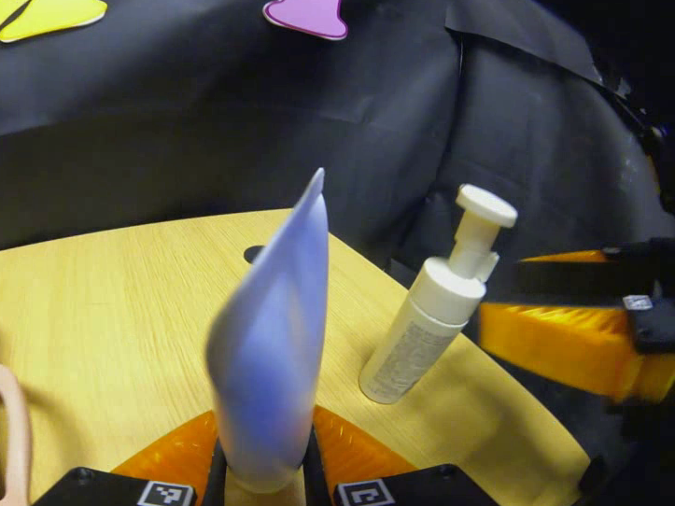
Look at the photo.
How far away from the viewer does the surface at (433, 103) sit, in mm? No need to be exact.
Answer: Depth: 606mm.
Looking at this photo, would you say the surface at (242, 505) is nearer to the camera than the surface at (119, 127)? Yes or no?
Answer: Yes
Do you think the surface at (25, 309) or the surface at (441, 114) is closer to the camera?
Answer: The surface at (25, 309), it seems.
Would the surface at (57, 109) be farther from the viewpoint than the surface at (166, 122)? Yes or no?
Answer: No
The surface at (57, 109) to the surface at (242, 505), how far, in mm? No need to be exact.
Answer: ~470mm
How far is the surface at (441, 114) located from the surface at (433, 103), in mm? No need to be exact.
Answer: I'd say 48mm.
